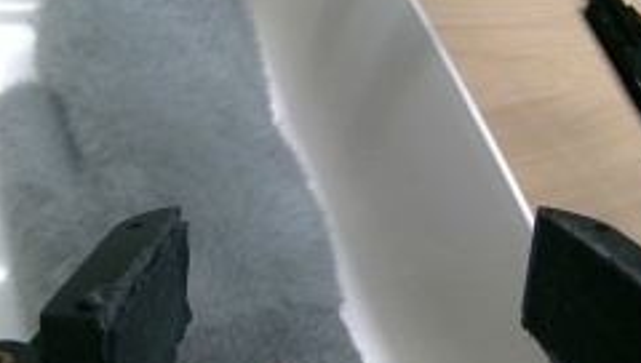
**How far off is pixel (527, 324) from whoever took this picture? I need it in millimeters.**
101 mm

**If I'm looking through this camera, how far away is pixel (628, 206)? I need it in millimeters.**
377 mm

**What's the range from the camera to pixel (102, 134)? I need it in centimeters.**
17.7 cm

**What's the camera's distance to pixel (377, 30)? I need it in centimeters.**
23.5 cm

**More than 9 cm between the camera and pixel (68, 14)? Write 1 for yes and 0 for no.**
1

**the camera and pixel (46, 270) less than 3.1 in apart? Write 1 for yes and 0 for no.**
0

